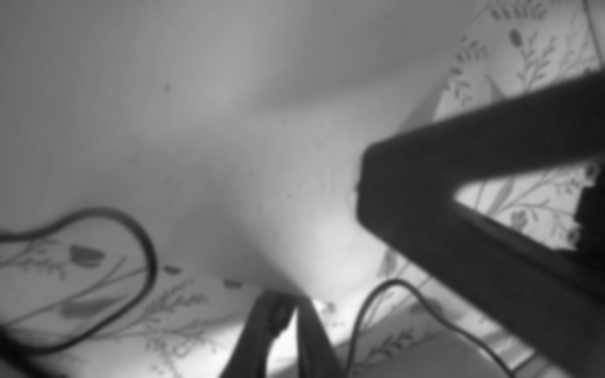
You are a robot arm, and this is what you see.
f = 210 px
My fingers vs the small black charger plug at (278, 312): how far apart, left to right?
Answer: 0.4 centimeters to the left
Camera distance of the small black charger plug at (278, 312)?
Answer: roughly 8.6 centimeters
